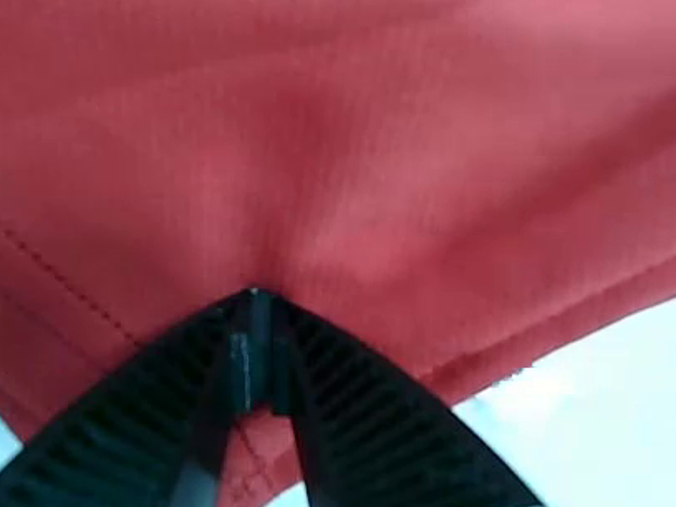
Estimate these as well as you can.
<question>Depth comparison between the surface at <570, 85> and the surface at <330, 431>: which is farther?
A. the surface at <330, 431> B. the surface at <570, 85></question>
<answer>B</answer>
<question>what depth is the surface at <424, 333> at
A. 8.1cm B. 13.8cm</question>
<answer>B</answer>
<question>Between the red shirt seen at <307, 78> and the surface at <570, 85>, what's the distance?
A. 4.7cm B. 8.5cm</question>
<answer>A</answer>
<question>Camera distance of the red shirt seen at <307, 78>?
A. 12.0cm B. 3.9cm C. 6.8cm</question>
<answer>A</answer>
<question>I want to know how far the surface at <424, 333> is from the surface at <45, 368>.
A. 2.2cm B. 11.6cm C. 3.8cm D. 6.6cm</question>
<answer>D</answer>
